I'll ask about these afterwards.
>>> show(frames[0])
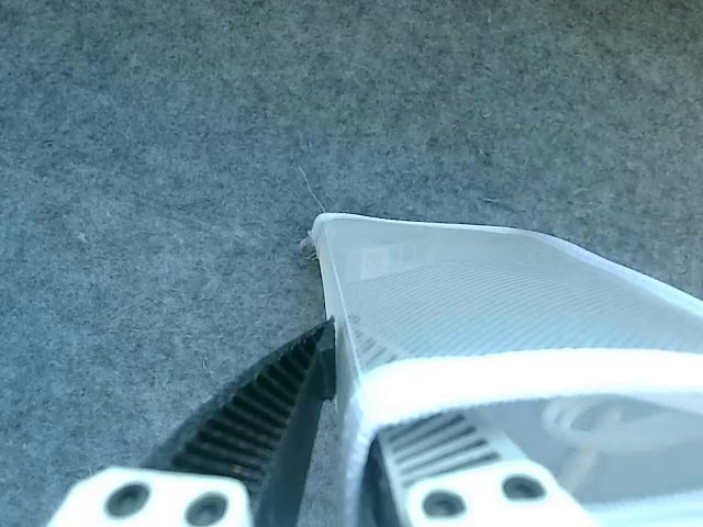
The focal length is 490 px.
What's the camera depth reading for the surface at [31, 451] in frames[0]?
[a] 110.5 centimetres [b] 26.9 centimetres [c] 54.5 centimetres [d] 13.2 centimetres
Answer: b
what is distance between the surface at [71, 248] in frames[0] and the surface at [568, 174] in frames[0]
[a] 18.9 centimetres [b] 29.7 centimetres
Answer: b
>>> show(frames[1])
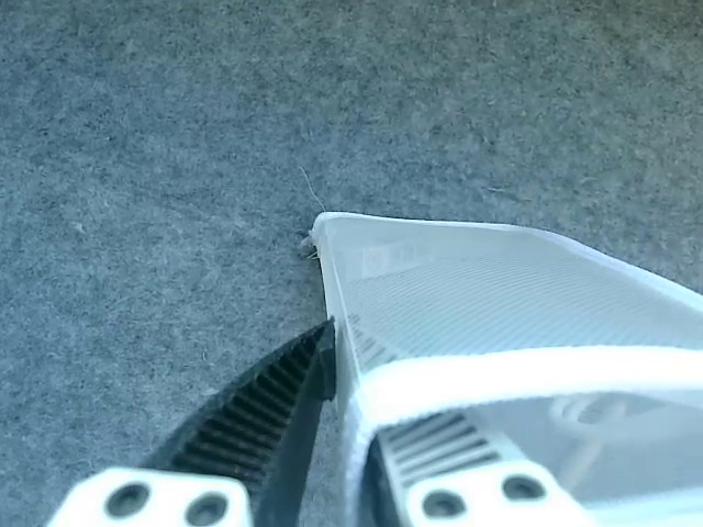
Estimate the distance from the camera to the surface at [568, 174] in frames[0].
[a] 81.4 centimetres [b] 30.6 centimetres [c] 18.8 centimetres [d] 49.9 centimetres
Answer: b
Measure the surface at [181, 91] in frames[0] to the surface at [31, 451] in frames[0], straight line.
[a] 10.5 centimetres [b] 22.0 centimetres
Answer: b
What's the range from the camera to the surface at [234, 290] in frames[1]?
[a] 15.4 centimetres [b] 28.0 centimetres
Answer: b
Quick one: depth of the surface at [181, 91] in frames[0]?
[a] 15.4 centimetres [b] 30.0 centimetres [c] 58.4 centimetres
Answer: b
